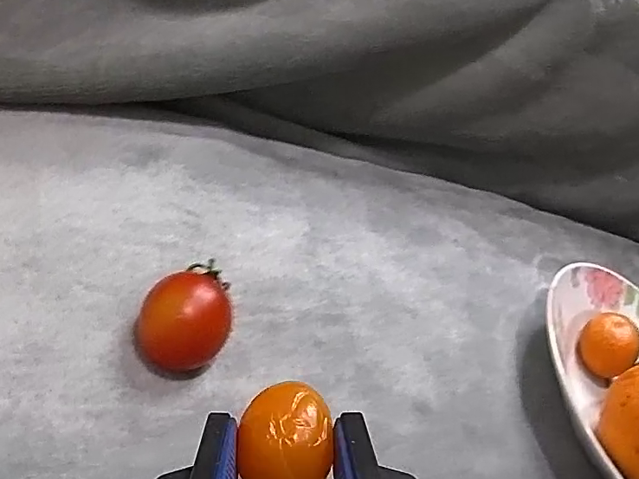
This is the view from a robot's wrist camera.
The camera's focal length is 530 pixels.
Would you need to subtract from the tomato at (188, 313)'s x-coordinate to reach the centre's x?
no
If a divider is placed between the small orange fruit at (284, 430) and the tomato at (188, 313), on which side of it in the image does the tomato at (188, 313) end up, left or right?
left
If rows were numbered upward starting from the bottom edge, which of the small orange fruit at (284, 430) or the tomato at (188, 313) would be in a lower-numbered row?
the small orange fruit
